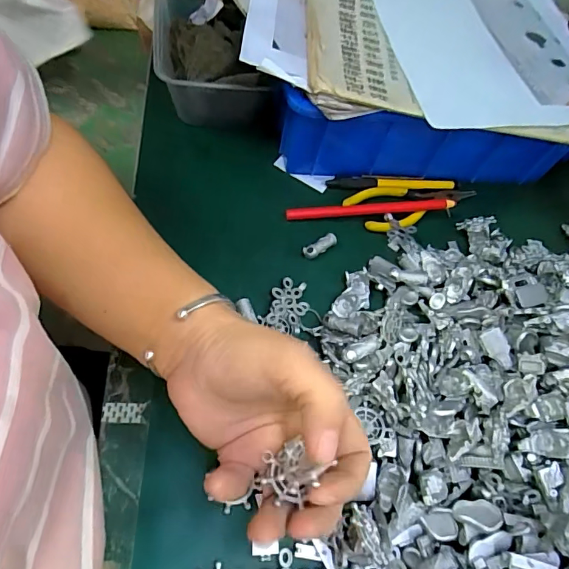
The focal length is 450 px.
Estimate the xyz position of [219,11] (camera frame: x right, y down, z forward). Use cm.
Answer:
(-6.7, -27.9, 45.7)

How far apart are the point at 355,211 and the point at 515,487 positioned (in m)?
0.24

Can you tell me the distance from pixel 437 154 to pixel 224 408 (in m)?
0.30

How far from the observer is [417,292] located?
0.36 metres

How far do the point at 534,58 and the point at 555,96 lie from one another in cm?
5.6

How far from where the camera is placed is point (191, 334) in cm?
22.9

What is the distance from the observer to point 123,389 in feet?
0.97

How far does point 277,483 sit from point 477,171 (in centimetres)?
35.1

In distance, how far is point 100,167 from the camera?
27.2cm

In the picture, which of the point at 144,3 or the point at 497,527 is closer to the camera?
the point at 497,527

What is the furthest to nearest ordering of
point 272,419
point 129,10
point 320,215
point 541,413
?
point 129,10 → point 320,215 → point 541,413 → point 272,419

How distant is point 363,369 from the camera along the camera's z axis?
30.5cm

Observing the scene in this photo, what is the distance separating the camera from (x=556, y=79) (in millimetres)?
393

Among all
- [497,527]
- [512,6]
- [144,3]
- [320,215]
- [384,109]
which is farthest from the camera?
[144,3]

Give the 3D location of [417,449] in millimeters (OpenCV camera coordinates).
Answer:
(88, 109, 297)

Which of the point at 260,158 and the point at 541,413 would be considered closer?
the point at 541,413

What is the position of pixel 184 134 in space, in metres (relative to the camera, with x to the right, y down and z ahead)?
(-0.094, -0.141, 0.422)

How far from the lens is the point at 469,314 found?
33.6 cm

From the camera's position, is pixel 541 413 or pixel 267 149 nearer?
pixel 541 413

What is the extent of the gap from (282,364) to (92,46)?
1.66m

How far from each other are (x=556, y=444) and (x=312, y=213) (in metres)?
0.24

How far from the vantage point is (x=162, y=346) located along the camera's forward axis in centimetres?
23.6

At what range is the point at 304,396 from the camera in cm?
19.3
